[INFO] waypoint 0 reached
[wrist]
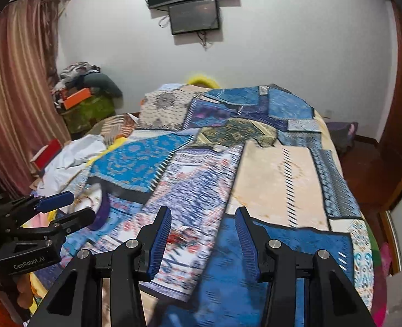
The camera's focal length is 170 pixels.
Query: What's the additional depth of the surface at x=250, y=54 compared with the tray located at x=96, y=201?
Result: approximately 85.8 centimeters
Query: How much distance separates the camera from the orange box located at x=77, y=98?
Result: approximately 117.1 centimeters
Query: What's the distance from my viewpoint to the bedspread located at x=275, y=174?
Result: approximately 30.3 centimeters
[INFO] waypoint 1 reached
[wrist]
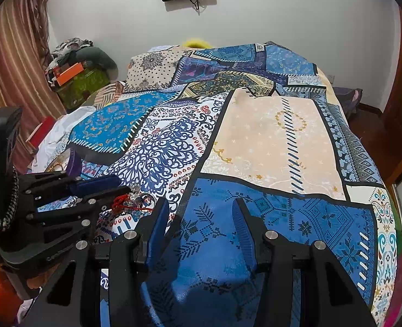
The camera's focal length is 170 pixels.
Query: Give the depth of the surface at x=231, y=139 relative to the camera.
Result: approximately 20.2 centimeters
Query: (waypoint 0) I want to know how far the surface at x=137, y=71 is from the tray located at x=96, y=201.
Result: approximately 154.9 centimeters
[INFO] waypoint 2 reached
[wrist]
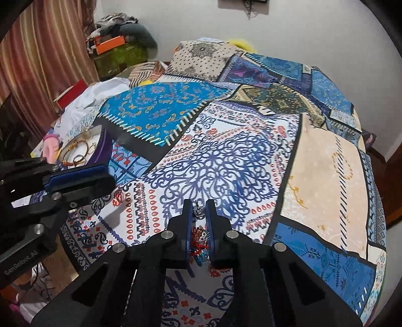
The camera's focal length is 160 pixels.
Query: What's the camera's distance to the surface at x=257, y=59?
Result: approximately 48.8 centimeters
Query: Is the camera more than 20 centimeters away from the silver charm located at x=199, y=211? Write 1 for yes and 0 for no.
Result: 0
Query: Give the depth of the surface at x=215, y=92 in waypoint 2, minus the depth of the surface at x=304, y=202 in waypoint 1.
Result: 21.5 centimeters
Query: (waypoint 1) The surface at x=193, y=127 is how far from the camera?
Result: approximately 20.8 centimeters
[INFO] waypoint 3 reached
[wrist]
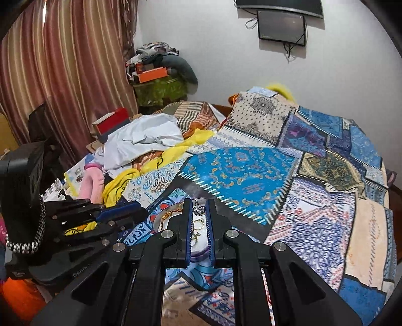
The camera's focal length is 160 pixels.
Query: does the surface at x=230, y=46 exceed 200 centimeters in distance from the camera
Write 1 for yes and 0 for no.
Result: 0
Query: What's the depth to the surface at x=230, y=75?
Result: approximately 130.0 centimeters
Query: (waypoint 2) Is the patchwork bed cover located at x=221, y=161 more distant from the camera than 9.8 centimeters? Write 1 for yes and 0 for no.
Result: 1
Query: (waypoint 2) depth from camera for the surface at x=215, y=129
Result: approximately 23.1 centimeters
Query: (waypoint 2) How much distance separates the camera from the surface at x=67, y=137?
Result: approximately 31.1 centimeters
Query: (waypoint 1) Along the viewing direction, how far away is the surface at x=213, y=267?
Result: approximately 9.2 centimeters
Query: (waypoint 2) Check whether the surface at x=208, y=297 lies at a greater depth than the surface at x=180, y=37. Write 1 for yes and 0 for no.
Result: 0
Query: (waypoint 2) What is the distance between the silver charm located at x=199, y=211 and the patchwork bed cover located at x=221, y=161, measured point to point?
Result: approximately 5.2 centimeters
